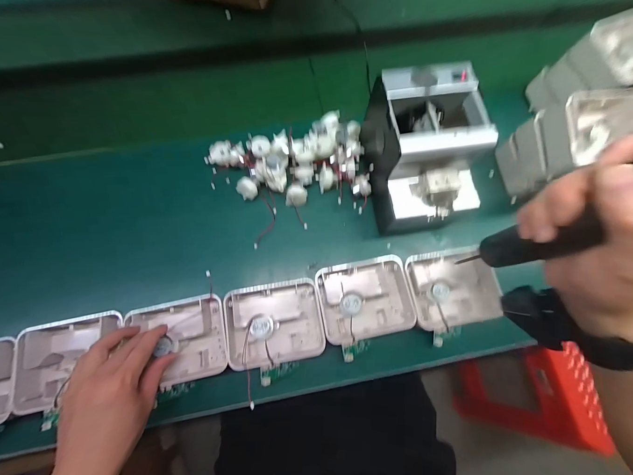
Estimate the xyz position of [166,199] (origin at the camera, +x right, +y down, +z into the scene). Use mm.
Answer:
(-462, -118, 828)

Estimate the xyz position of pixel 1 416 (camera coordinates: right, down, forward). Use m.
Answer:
(-0.396, 0.225, 0.339)

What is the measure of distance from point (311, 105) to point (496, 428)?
116.7 centimetres

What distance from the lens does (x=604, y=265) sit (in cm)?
16.3

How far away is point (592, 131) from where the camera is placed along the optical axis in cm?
35.9

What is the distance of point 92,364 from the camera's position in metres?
0.293

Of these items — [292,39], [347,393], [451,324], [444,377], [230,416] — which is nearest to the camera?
[451,324]

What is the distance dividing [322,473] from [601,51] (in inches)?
29.64

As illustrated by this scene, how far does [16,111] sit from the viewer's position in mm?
446

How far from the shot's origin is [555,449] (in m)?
0.761

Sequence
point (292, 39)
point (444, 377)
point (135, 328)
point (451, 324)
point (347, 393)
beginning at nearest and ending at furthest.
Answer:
point (135, 328)
point (451, 324)
point (347, 393)
point (292, 39)
point (444, 377)

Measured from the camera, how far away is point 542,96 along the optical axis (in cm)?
48.9

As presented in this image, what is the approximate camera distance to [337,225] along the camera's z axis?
455 mm

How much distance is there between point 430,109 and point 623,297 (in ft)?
0.916

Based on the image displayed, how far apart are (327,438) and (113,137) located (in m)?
0.804

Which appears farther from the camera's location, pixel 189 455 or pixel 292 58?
pixel 189 455

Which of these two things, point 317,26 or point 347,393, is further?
point 317,26

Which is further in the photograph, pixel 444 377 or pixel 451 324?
pixel 444 377

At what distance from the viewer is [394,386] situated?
0.463 metres

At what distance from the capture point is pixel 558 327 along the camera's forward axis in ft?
0.759

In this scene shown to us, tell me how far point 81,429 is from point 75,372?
61 millimetres

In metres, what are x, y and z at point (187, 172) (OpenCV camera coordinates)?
(-0.433, -0.218, 0.903)

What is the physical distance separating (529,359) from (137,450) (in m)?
1.111
